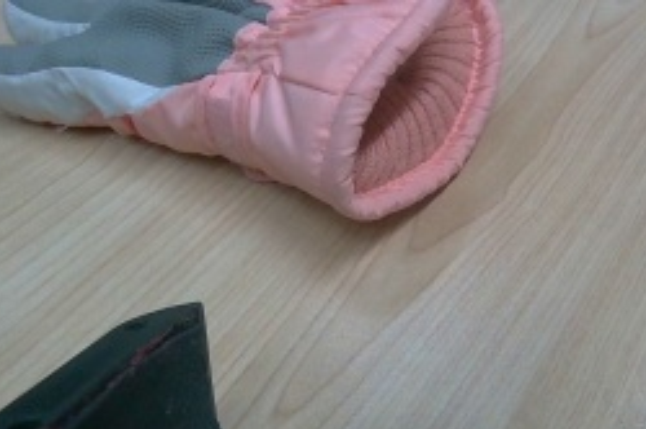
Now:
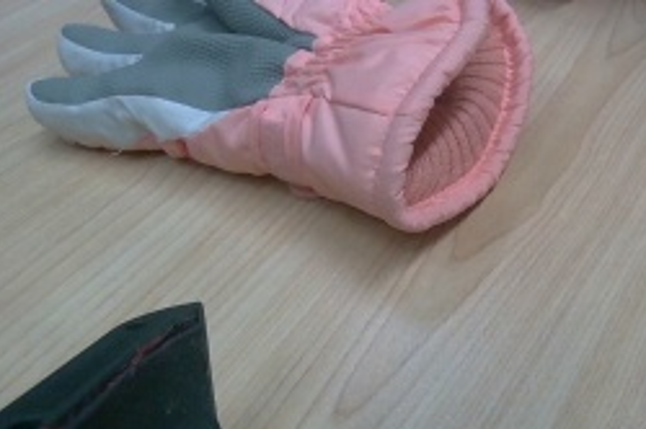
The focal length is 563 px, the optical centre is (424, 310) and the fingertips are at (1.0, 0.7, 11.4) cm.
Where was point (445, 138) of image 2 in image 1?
[404, 120]
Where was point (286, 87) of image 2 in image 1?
[236, 62]
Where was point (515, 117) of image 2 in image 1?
[481, 100]
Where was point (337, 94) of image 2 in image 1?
[286, 70]
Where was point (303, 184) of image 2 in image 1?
[254, 167]
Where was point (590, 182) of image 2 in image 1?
[559, 171]
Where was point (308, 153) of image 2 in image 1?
[256, 134]
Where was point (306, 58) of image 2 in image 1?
[258, 30]
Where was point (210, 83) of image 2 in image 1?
[158, 56]
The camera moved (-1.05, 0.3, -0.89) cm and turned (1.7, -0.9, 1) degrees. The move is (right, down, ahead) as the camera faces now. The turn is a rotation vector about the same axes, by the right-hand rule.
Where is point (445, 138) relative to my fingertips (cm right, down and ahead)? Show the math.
Match in image 1: (404, 120)
Lens distortion: small
Without the rotation = (404, 120) rotated by (-1.7, 0.9, -1) degrees = (410, 139)
Shift in x = 410 - 445 = -35 px
Pixels from centre = 410 - 424 = -14 px
Depth = (focal length * move right - pixels from centre * move ahead) / shift = (563 * (-1.05) - (-14) * (-0.89)) / (-35) = (-591.15 - 12.46) / (-35) = -603.61 / (-35) = 17.2 cm
Right of the camera = (x - centre x) * depth / focal length = (445 - 424) * 17.2 / 563 = 0.6 cm
Down from the camera = (y - centre y) * depth / focal length = (138 - 310) * 17.2 / 563 = -5.3 cm
From the fingertips = (right, down, depth) - fingertips = (0.6, -5.3, 17.2) - (1.0, 0.7, 11.4) = (-0.4, -6.0, 5.8) cm
Between the fingers? no
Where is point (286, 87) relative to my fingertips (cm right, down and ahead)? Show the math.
Match in image 1: (236, 62)
Lens distortion: small
Without the rotation = (236, 62) rotated by (-1.7, 0.9, -1) degrees = (244, 86)
Shift in x = 244 - 286 = -42 px
Pixels from centre = 244 - 424 = -180 px
Depth = (focal length * move right - pixels from centre * move ahead) / shift = (563 * (-1.05) - (-180) * (-0.89)) / (-42) = (-591.15 - 160.2) / (-42) = -751.35 / (-42) = 17.9 cm
Right of the camera = (x - centre x) * depth / focal length = (286 - 424) * 17.9 / 563 = -4.4 cm
Down from the camera = (y - centre y) * depth / focal length = (87 - 310) * 17.9 / 563 = -7.1 cm
From the fingertips = (right, down, depth) - fingertips = (-4.4, -7.1, 17.9) - (1.0, 0.7, 11.4) = (-5.4, -7.8, 6.5) cm
Between the fingers? no
